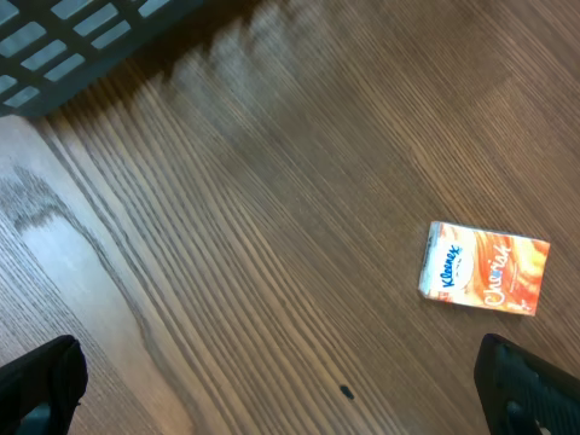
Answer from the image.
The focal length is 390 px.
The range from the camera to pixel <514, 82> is 29.2 centimeters.
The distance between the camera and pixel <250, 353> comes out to 28.9 centimeters.
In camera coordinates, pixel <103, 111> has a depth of 29.5 centimeters.
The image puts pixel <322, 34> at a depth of 29.5 centimeters.
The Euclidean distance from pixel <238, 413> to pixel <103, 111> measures 24.9 centimeters.
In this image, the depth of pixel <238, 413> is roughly 28.8 centimeters.
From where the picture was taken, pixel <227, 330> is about 29.0 centimeters away.
